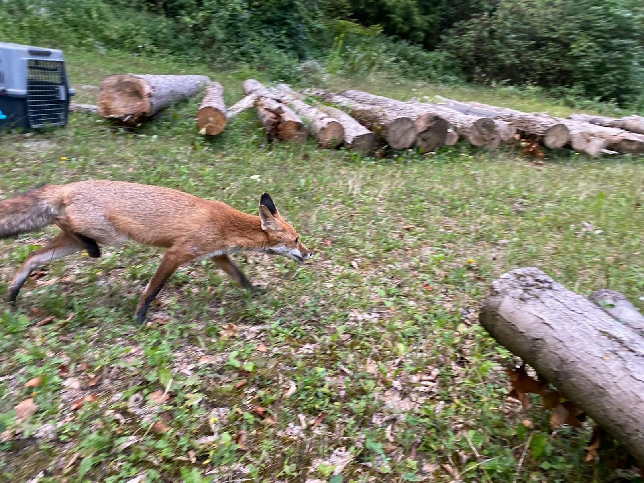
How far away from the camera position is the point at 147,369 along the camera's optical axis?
12.4 feet

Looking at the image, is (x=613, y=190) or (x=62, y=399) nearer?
(x=62, y=399)

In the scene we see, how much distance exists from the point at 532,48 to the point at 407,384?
21.7 m

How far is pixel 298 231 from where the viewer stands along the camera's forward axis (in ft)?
20.4

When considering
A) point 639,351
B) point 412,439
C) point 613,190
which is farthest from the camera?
point 613,190

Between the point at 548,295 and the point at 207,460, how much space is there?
2655 mm

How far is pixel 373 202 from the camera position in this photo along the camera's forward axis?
7344mm

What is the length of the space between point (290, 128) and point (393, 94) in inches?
325

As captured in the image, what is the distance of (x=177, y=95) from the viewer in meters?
10.6

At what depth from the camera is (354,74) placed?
18547mm

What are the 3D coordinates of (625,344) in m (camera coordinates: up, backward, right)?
(-0.64, -2.82, 1.90)

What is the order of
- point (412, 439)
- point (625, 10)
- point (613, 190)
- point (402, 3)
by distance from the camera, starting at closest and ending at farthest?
point (412, 439), point (613, 190), point (625, 10), point (402, 3)

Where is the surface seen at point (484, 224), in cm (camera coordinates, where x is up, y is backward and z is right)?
(25, -671, 242)

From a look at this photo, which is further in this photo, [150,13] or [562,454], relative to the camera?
[150,13]

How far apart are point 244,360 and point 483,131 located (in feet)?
26.5

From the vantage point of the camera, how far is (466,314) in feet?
15.7

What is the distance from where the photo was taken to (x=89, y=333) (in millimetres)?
4121

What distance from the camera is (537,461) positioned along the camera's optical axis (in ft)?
10.3

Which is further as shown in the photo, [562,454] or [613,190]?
[613,190]

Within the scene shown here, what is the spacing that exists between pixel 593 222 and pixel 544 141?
4.02m

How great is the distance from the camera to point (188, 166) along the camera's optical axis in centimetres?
779

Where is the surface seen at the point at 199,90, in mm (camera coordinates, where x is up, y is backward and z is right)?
(4046, -12047, -3289)

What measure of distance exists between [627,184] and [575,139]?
2.26 meters
